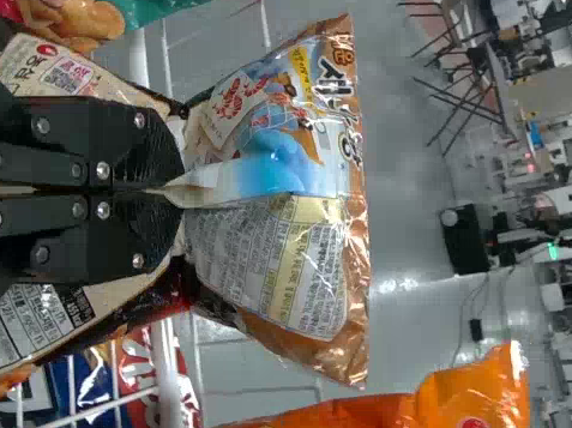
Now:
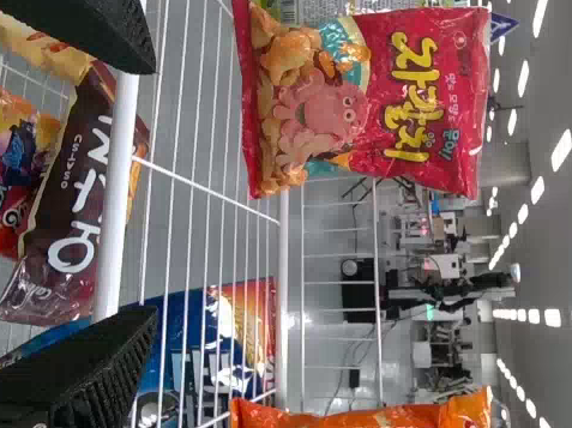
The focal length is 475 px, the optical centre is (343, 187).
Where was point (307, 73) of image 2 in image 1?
out of view
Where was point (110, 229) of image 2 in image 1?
out of view
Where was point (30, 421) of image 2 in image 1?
on the gripper
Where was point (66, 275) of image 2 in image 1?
out of view
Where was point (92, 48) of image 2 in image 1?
moved
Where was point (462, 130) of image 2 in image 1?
out of view
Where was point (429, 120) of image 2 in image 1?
out of view
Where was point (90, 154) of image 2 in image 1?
out of view
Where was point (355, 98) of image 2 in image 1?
out of view
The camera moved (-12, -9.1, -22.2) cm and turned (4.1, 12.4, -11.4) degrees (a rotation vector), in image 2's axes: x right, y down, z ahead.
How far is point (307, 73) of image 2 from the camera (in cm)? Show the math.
Match in image 1: out of view, so can't triangulate
Estimated depth: about 39.7 cm
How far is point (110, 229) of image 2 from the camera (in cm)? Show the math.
Match in image 1: out of view, so can't triangulate
Estimated depth: about 24.8 cm
